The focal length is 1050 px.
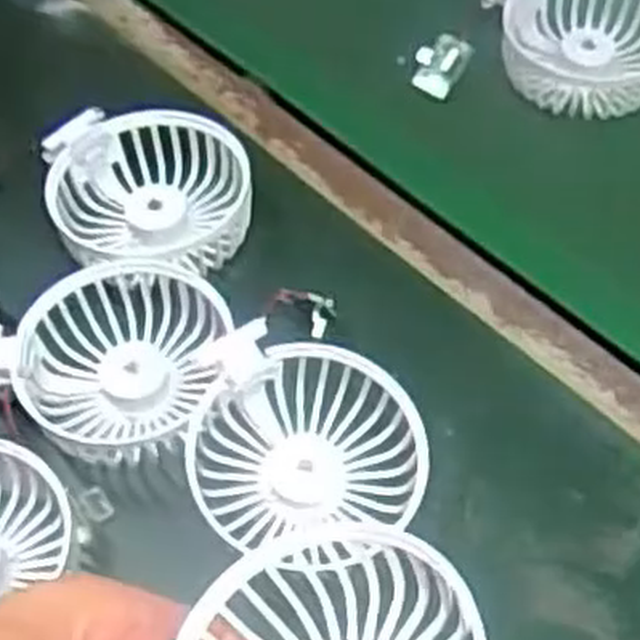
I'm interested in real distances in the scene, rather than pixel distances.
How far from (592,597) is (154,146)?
0.288m

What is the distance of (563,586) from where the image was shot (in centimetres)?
38.8

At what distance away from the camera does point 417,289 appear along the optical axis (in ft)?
1.573

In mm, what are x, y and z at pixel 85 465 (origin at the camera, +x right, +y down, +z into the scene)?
(-95, 60, 426)

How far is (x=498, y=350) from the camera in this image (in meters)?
0.455

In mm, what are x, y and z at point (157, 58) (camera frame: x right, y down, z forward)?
(-84, -134, 579)

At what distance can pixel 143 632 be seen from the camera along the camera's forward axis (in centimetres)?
28.5

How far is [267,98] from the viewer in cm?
55.5

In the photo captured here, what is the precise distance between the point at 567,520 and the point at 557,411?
0.050 m

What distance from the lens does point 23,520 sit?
41.8 centimetres

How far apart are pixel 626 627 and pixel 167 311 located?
0.237 m

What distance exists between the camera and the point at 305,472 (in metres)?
0.401

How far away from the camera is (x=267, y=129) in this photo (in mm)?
545

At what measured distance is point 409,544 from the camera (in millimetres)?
284

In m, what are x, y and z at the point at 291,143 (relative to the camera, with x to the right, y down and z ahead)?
(-0.014, -0.085, 0.537)

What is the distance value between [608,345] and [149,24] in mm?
305

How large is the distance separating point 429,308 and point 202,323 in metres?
0.100
